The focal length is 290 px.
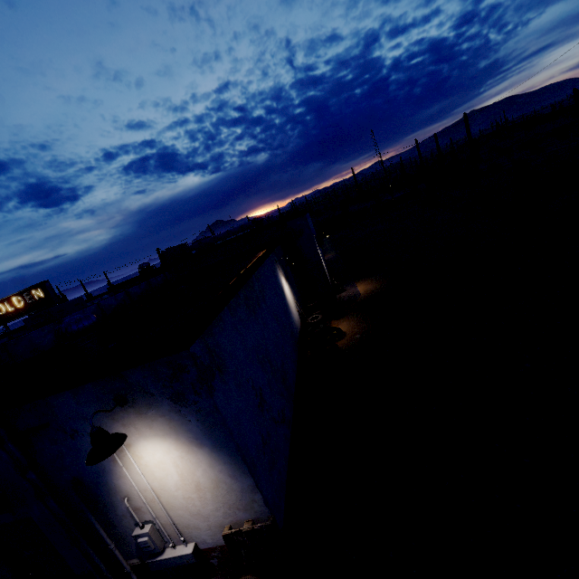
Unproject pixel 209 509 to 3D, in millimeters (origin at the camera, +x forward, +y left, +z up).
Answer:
(4250, 1175, -3234)

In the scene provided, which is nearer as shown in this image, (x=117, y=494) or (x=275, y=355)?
(x=117, y=494)

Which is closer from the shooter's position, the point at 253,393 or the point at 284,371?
the point at 253,393

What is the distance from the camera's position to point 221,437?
12.7ft

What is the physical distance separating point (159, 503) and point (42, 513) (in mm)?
2038

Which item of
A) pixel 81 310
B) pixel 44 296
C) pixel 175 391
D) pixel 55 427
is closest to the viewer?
pixel 175 391

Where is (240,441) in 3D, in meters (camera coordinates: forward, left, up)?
(4.01, 0.68, -2.10)

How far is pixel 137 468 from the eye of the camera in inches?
160

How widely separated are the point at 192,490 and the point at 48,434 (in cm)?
217

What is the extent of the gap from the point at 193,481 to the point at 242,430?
0.99 m

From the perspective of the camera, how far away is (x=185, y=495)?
4.21 metres

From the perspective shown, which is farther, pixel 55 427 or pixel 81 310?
pixel 81 310

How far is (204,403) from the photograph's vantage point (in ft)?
12.3

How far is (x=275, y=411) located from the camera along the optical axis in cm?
572

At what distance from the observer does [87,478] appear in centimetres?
425

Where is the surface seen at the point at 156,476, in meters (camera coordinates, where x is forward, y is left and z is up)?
(4.15, 1.90, -2.68)

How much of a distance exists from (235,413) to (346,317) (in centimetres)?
940

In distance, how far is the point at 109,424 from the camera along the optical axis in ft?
13.0

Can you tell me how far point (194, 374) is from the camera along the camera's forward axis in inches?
143

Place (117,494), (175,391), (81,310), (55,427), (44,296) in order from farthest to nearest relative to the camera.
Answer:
1. (44,296)
2. (81,310)
3. (117,494)
4. (55,427)
5. (175,391)

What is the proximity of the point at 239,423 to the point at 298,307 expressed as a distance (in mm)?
8115

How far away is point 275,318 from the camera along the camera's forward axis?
26.9 feet

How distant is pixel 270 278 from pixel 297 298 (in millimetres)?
4102
